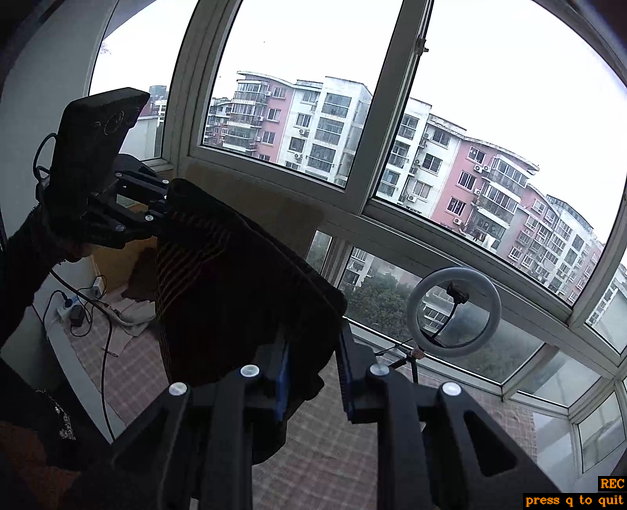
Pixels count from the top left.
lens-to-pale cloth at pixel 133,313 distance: 0.58 m
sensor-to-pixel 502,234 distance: 0.52 m
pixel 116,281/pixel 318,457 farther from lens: Pixel 116,281
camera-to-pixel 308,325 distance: 0.12 m
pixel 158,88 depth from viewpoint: 0.54 m
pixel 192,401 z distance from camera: 0.06 m
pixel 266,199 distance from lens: 0.65 m
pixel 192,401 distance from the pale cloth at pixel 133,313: 0.74 m
